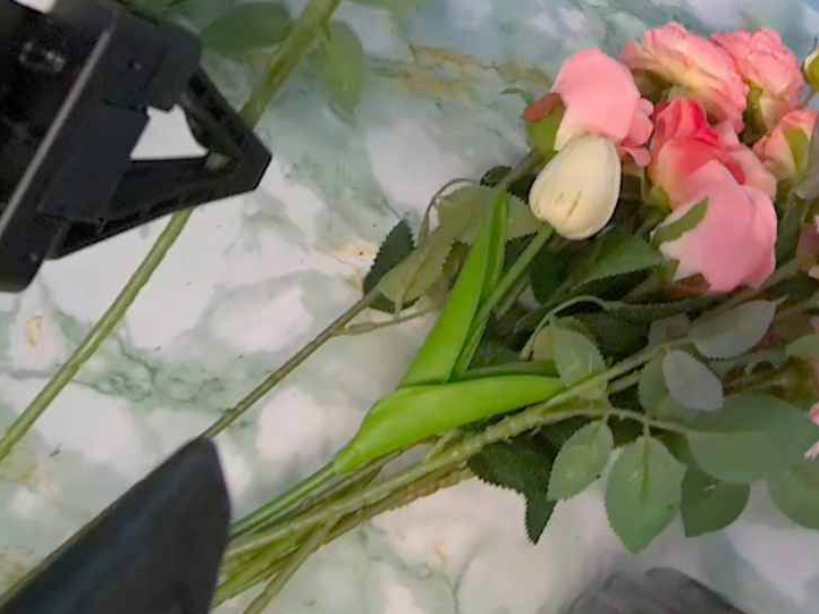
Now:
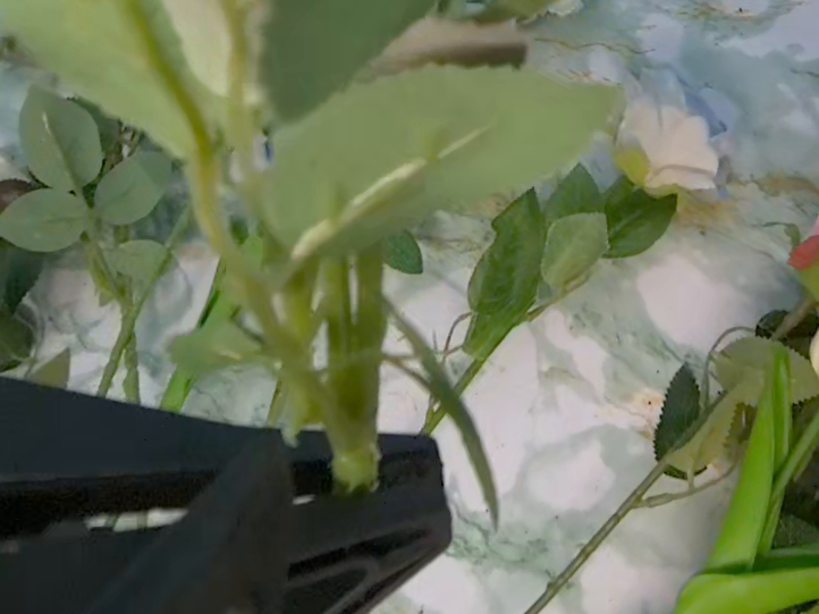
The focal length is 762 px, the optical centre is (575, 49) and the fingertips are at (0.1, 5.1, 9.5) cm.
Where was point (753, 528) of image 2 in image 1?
[453, 347]
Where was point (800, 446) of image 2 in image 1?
[507, 278]
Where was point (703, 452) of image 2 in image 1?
[415, 282]
